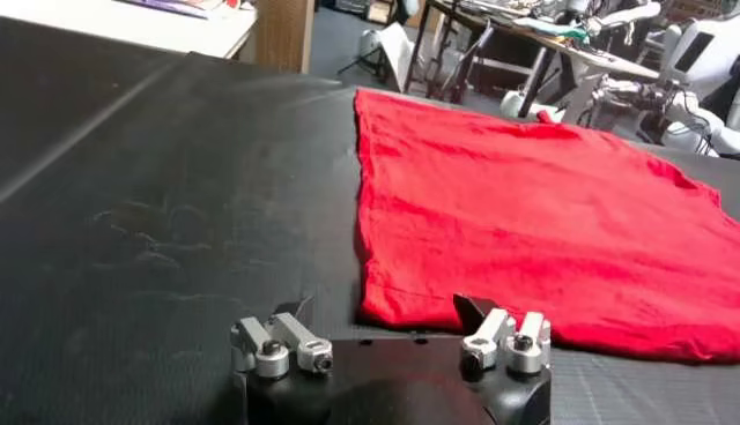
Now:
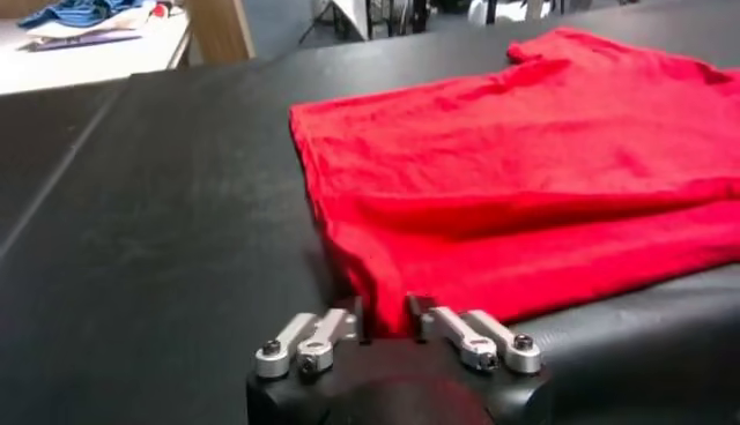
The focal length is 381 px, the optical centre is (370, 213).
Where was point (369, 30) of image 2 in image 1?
[406, 83]
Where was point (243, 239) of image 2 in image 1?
[281, 277]
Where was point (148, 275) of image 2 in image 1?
[161, 287]
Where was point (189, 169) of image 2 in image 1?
[232, 171]
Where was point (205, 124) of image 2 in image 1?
[258, 127]
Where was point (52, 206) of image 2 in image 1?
[69, 164]
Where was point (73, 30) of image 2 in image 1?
out of view
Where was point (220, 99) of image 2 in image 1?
[277, 107]
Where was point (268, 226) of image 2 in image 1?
[312, 270]
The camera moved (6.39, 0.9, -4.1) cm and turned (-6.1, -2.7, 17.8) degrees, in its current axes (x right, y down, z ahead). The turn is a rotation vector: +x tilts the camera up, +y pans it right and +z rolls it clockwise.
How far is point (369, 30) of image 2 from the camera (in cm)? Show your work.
Same point in image 1: (406, 83)
Lens distortion: small
Corrected for the turn = (406, 83) rotated by (6.1, 2.7, -17.8) degrees = (376, 28)
Disparity in x = 376 - 369 = 7 px, too small to triangulate
Depth by eye ≈ 314.2 cm
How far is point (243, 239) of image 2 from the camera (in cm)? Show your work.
Same point in image 1: (281, 277)
Lens distortion: small
Corrected for the turn = (281, 277) rotated by (6.1, 2.7, -17.8) degrees = (318, 257)
Disparity in x = 318 - 243 = 75 px
Pixels from centre = 318 - 370 = -52 px
Depth = (focal length · move right - pixels from centre · move ahead) / disparity = (381 · 6.39 - (-52) · (-4.1)) / 75 = (2434.59 - 213.2) / 75 = 2221.39 / 75 = 29.6 cm
